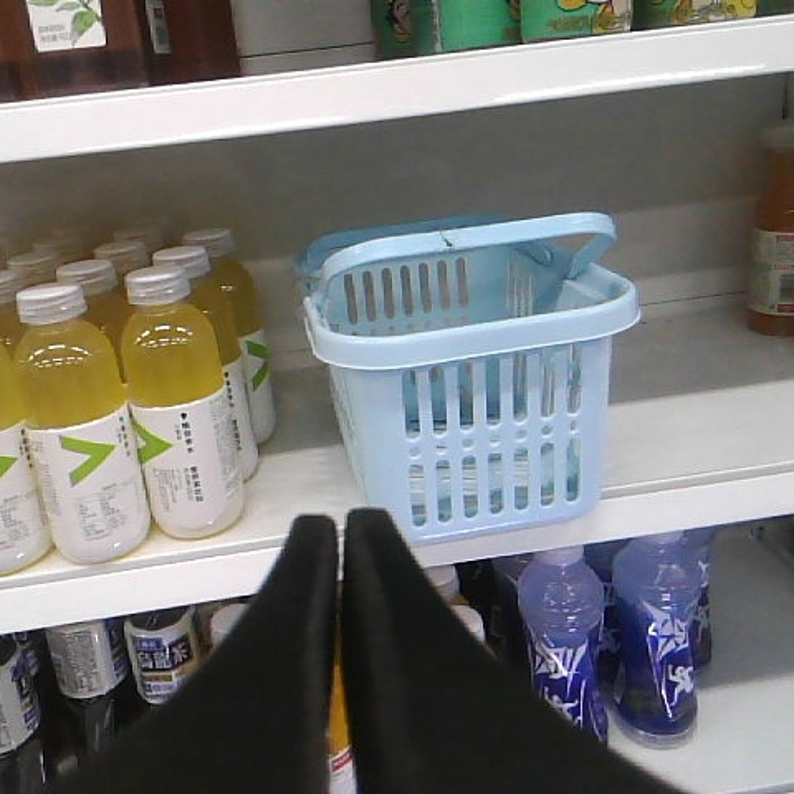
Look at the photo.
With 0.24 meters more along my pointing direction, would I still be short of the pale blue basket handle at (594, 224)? Yes.
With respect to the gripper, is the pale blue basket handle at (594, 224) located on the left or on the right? right
